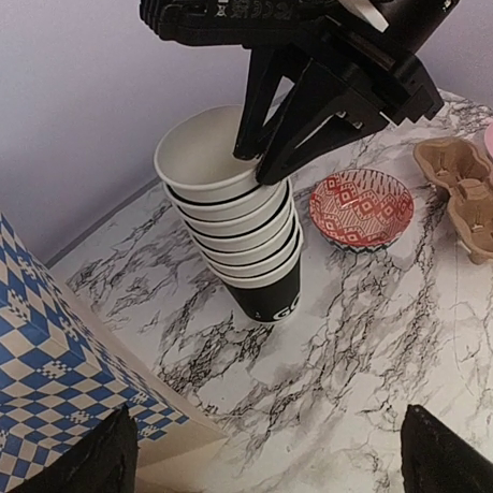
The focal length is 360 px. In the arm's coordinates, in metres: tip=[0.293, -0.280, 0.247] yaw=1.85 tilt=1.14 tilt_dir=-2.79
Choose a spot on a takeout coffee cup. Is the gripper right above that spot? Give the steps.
Takeout coffee cup: at (194, 160)
Where the gripper would land: (311, 476)
Offset right in the image ≈ -0.061 m
Offset up in the image ≈ 0.197 m
Image right, in the arm's axes = (cos(yaw), sin(yaw)) = (cos(1.85), sin(1.85)) = (-0.276, 0.961)
Image up, in the arm's axes = (-sin(yaw), cos(yaw)) = (-0.961, -0.276)
Move = offset right × image right + offset up × image up = -0.061 × (-0.276, 0.961) + 0.197 × (-0.961, -0.276) = (-0.172, -0.113) m
Target = tip + move = (0.293, -0.280) + (-0.172, -0.113) = (0.121, -0.393) m
Distance to move = √((-0.172)² + (-0.113)²) = 0.206 m
Lined up (within 0.02 m)? 0.206 ≥ 0.02, so no
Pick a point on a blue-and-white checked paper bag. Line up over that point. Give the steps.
Blue-and-white checked paper bag: at (19, 370)
Where the gripper would land: (311, 476)
Offset right in the image ≈ -0.103 m
Offset up in the image ≈ 0.018 m
Image right, in the arm's axes = (cos(yaw), sin(yaw)) = (cos(1.85), sin(1.85)) = (-0.276, 0.961)
Image up, in the arm's axes = (-sin(yaw), cos(yaw)) = (-0.961, -0.276)
Move = offset right × image right + offset up × image up = -0.103 × (-0.276, 0.961) + 0.018 × (-0.961, -0.276) = (0.011, -0.104) m
Target = tip + move = (0.293, -0.280) + (0.011, -0.104) = (0.304, -0.384) m
Distance to move = √(0.011² + (-0.104)²) = 0.105 m
Lined up already (within 0.02 m)? 0.105 ≥ 0.02, so no
